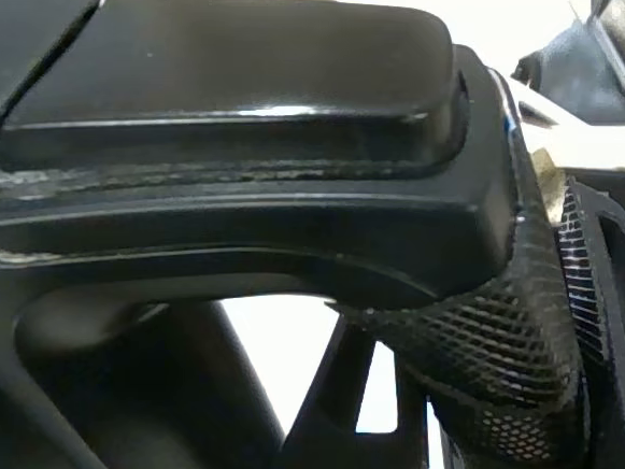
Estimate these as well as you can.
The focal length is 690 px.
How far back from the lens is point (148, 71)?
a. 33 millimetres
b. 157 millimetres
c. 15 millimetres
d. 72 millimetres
d. 72 millimetres
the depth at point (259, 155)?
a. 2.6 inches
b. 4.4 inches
a. 2.6 inches
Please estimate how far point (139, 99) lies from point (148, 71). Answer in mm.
5 millimetres
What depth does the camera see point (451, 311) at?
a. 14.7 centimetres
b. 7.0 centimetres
b. 7.0 centimetres
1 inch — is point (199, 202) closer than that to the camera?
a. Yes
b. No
b. No
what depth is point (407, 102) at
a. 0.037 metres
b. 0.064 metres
b. 0.064 metres
